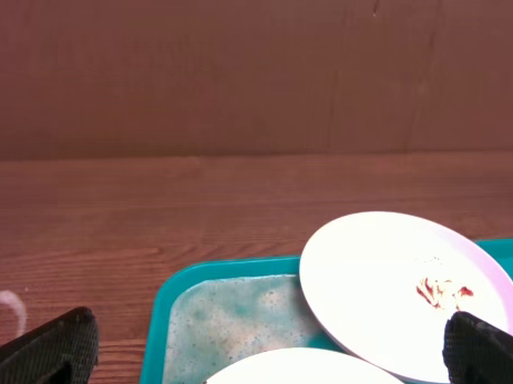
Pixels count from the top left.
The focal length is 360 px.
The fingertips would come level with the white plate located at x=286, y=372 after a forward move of 2.9 inches.
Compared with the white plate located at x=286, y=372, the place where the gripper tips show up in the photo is higher.
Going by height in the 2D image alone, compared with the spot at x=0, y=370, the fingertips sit higher.
